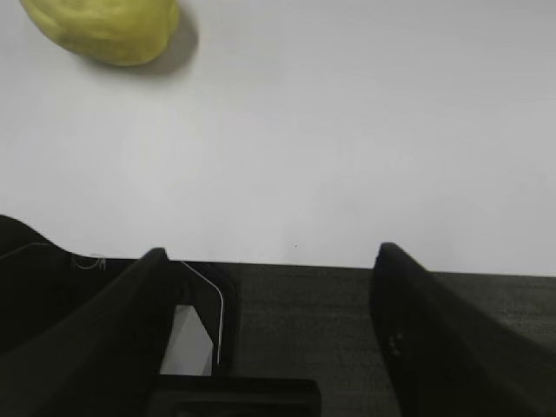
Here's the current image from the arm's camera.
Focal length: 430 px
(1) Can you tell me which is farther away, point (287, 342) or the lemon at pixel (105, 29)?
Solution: point (287, 342)
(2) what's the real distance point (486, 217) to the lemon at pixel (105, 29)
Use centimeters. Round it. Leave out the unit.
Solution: 25
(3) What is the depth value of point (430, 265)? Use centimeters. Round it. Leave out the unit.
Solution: 28
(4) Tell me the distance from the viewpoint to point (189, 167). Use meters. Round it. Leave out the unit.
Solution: 0.28
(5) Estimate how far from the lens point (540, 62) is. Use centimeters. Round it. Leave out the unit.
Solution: 28
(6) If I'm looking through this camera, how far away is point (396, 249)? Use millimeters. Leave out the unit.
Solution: 116
